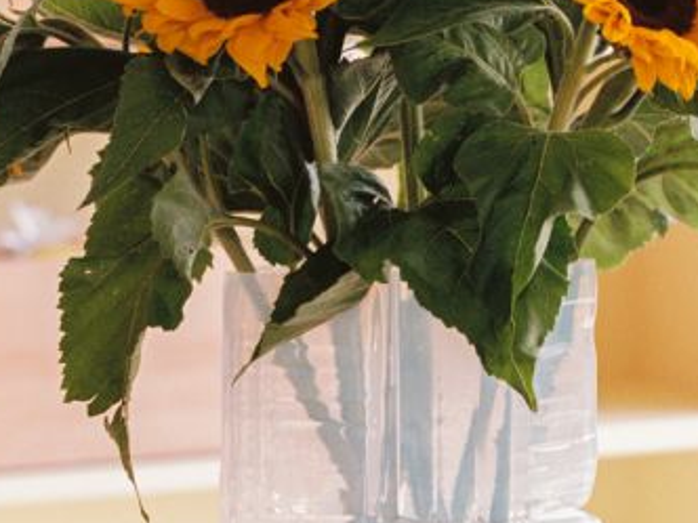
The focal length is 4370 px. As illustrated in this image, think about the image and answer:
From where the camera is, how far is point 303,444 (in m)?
1.78

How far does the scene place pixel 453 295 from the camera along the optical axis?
163 cm

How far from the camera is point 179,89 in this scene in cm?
168

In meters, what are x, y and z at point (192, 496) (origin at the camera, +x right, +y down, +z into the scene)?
(-0.14, 0.22, 4.00)

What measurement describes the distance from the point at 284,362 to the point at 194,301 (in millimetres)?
1798

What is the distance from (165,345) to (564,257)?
75.8 inches

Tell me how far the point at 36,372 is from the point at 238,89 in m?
1.82

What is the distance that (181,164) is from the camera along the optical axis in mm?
1727

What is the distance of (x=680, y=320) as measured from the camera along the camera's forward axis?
13.3 feet

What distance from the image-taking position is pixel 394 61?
1.68 m

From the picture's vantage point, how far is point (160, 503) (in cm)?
394

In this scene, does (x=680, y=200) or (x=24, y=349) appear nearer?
(x=680, y=200)

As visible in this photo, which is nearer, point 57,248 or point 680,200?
point 680,200

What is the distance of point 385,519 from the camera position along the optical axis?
69.1 inches

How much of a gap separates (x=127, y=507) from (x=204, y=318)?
15.7 inches

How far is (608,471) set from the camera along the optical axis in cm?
423

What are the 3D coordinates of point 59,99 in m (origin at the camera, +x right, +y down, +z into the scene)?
(-0.11, -0.06, 1.74)

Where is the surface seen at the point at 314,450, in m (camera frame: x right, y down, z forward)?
(-0.01, 0.08, 1.78)

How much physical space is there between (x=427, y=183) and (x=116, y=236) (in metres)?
0.13

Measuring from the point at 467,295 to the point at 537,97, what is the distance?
173 mm

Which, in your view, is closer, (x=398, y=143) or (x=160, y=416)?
(x=398, y=143)
